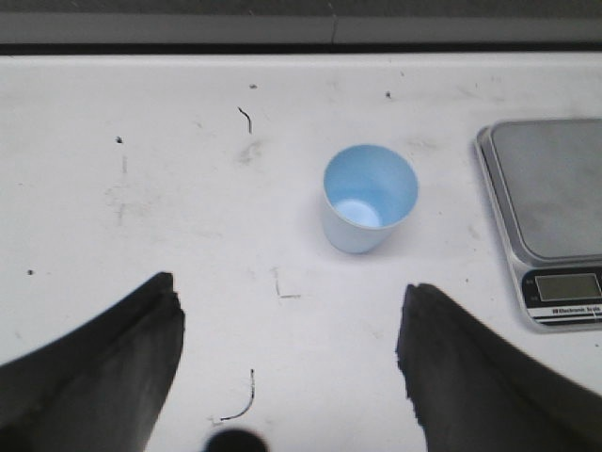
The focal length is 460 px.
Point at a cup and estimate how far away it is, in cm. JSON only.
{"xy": [371, 184], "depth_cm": 41.0}
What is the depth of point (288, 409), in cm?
35.5
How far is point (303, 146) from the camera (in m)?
0.464
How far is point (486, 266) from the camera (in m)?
0.417
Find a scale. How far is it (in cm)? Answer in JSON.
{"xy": [542, 165], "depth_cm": 42.2}
